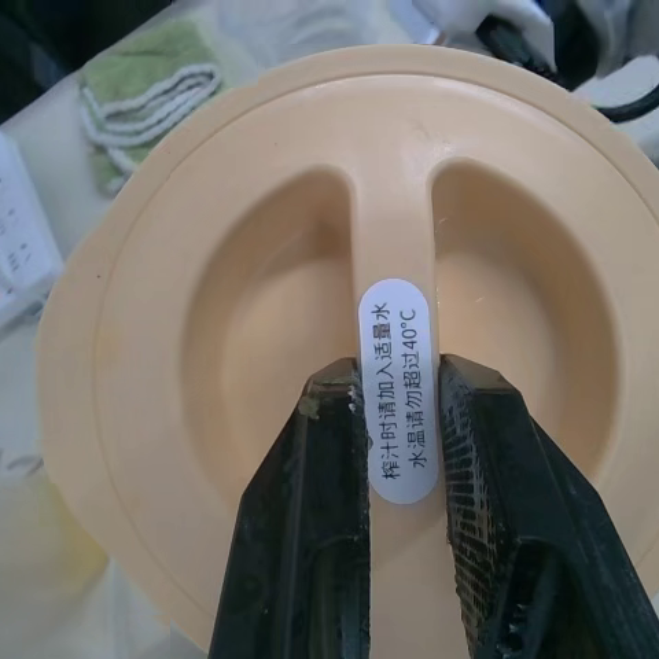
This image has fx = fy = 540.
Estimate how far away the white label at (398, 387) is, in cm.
9.9
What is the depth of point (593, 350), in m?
0.109
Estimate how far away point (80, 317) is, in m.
0.106
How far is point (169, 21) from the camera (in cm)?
50.2
